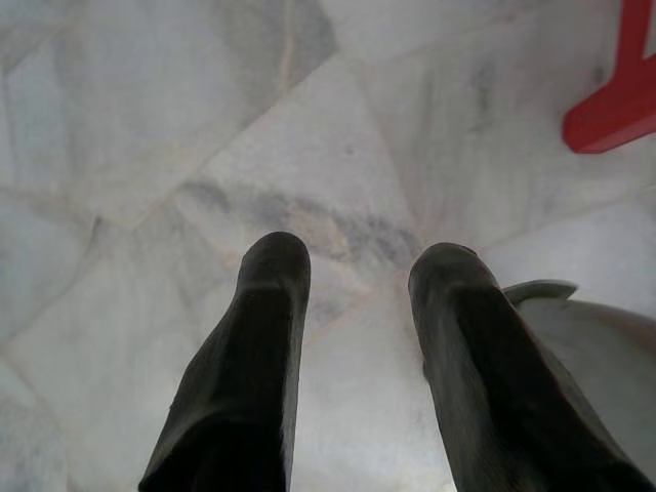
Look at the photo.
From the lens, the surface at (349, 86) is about 641 mm away.
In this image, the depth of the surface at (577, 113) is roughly 585 mm.
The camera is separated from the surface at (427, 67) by 632 mm.
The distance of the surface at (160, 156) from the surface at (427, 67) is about 444 mm.
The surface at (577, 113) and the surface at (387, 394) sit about 499 mm from each other.
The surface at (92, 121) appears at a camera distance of 676 mm.
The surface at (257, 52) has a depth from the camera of 650 mm.
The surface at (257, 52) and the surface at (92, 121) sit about 293 mm from each other.
